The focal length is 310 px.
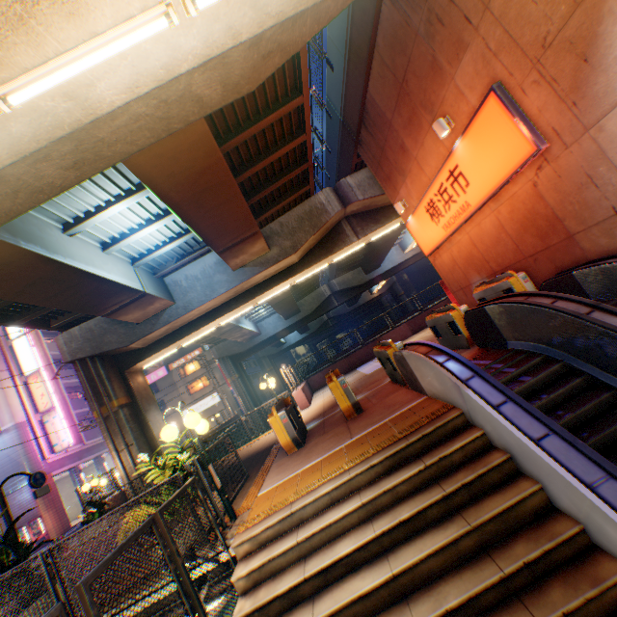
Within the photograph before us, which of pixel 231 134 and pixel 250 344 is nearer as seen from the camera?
pixel 231 134

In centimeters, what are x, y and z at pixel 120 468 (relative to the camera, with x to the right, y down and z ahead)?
(-910, 774, 1497)

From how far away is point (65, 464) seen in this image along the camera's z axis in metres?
25.5

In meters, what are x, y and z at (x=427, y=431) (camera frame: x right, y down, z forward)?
(1.79, 1.85, 4.65)

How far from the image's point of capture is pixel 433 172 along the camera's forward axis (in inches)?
380

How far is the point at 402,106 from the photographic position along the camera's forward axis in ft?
30.8

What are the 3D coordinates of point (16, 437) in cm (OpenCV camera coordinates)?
(-2229, 984, 2358)

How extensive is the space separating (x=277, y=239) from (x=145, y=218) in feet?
20.3

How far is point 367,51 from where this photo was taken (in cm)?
967

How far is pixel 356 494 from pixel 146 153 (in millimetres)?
8046

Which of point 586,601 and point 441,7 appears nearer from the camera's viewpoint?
point 586,601

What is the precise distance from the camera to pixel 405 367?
6.72 metres

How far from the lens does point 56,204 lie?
8.95m

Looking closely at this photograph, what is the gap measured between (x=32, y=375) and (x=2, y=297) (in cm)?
2319

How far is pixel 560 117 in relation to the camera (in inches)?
219

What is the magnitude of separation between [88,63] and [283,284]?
13755mm

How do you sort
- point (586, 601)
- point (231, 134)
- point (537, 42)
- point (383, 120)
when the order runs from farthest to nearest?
point (383, 120) > point (231, 134) > point (537, 42) > point (586, 601)

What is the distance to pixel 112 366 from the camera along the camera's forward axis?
16.1m

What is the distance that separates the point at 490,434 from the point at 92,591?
4.64 metres

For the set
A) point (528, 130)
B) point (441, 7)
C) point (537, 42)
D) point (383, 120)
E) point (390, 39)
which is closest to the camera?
point (537, 42)

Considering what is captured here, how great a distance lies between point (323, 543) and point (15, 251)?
30.8 feet

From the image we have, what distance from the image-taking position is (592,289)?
6172 millimetres

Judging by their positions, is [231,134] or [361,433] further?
[231,134]
